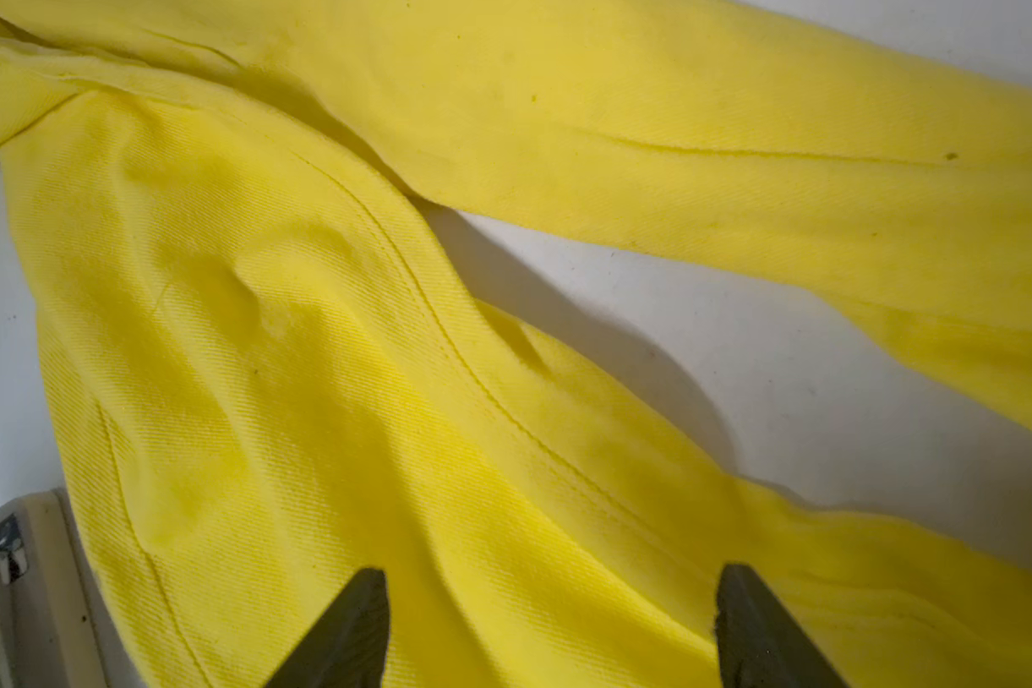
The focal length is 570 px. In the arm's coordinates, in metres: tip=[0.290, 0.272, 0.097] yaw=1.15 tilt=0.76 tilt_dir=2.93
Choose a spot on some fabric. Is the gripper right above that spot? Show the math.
Fabric: at (319, 21)
Spot straight below the gripper: (594, 537)
Gap right in the image ≈ -0.110 m
Gap up in the image ≈ 0.185 m
Image right, in the arm's axes = (cos(yaw), sin(yaw)) = (cos(1.15), sin(1.15)) = (0.408, 0.913)
Image up, in the arm's axes = (-sin(yaw), cos(yaw)) = (-0.913, 0.408)
Move = gap right * image right + gap up * image up = -0.110 * (0.408, 0.913) + 0.185 * (-0.913, 0.408) = (-0.214, -0.025) m
New position = tip + move = (0.290, 0.272) + (-0.214, -0.025) = (0.076, 0.247) m
Distance to move = sqrt((-0.214)^2 + (-0.025)^2) = 0.215 m
Lined up (within 0.02 m)? 0.215 >= 0.02, so no
